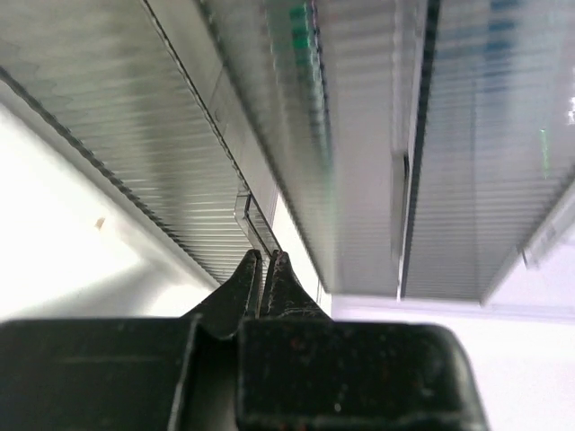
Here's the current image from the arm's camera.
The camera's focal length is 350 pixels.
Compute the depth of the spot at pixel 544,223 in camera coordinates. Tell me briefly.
The distance from the camera to the spot at pixel 544,223 is 13.5 centimeters.
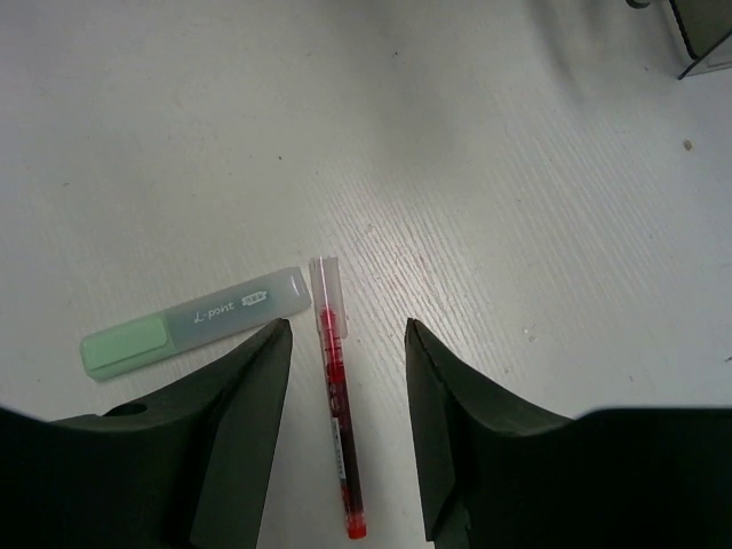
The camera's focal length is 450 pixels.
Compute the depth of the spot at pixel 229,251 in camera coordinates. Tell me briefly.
The distance from the camera to the spot at pixel 229,251 is 24.6 centimeters.
